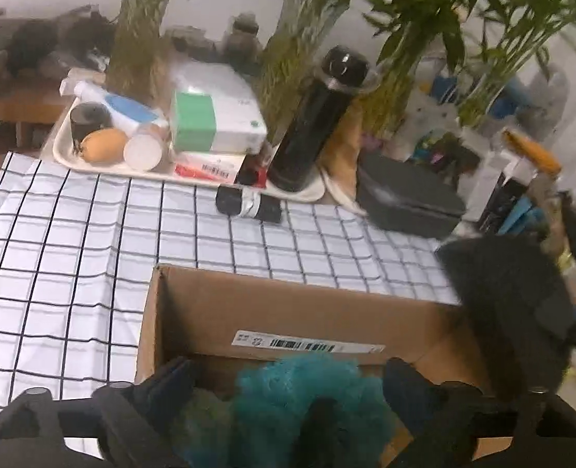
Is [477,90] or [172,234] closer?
[172,234]

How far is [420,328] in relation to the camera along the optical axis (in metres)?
0.295

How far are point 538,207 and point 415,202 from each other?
0.303m

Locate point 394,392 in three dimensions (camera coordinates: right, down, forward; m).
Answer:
(0.035, 0.051, 0.114)

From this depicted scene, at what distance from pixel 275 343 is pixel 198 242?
0.758ft

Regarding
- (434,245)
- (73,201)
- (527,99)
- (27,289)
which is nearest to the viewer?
(27,289)

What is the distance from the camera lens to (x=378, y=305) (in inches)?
10.39

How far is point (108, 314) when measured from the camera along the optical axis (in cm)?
34.3

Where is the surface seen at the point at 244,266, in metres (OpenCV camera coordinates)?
(-0.053, 0.039, 0.467)

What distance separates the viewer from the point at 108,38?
72.0 cm

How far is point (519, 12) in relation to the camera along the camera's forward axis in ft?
2.178

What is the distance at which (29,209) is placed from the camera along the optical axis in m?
0.389

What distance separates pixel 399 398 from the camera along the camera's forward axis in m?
0.111

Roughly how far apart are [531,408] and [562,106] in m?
1.554

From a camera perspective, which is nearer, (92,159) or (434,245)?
(92,159)

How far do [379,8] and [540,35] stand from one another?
0.418 meters

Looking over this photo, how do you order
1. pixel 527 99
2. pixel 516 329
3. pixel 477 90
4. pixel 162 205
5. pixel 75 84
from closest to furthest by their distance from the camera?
pixel 516 329 → pixel 162 205 → pixel 75 84 → pixel 477 90 → pixel 527 99

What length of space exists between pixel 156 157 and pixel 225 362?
0.317 meters

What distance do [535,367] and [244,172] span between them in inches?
18.56

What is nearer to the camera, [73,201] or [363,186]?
[73,201]

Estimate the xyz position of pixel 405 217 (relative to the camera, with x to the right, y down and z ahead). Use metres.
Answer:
(0.194, -0.030, 0.614)

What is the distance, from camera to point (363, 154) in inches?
25.90

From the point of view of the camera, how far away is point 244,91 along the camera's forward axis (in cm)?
61.0
